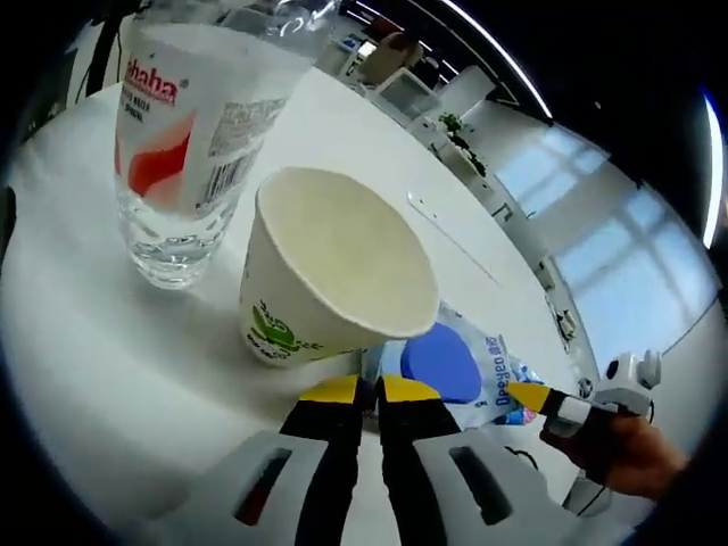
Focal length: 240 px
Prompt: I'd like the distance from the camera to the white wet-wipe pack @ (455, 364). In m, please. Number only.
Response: 0.197

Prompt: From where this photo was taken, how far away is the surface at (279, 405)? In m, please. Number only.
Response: 0.102

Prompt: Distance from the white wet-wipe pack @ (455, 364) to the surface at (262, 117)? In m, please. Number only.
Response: 0.220

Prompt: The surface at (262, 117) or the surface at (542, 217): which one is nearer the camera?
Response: surface at (262, 117)

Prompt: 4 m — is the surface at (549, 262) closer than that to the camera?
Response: yes

